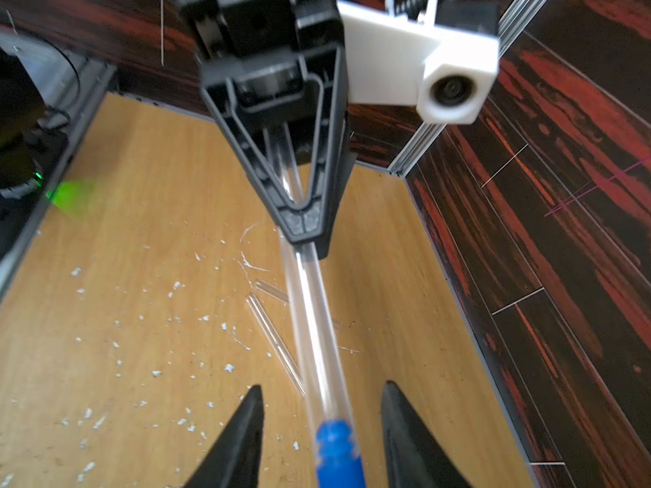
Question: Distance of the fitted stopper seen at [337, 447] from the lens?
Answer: Around 9.1 centimetres.

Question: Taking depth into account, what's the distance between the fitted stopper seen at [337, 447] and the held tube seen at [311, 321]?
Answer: It comes to 3.9 centimetres.

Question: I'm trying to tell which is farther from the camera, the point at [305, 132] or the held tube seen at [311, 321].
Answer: The point at [305, 132] is further.

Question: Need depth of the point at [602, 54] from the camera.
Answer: Looks like 44.7 centimetres.

